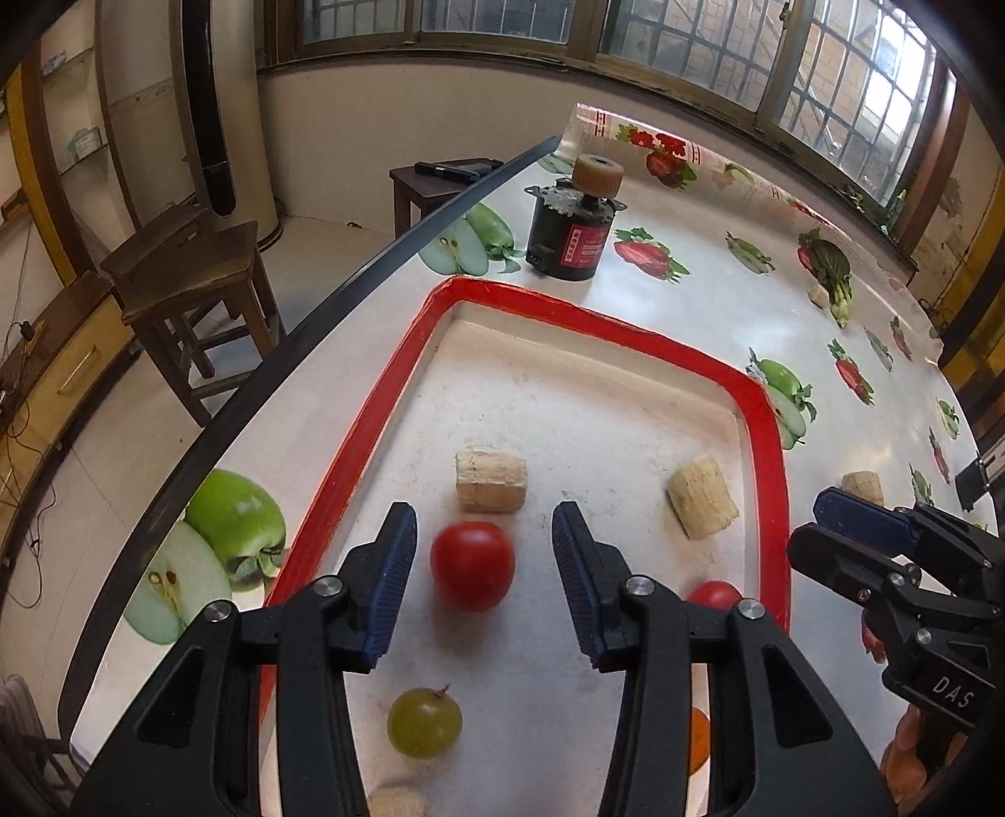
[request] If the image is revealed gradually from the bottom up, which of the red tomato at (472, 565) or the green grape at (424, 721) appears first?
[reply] the green grape
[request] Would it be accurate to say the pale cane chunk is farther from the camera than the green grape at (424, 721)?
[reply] yes
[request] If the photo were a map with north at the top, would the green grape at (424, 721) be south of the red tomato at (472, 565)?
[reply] yes
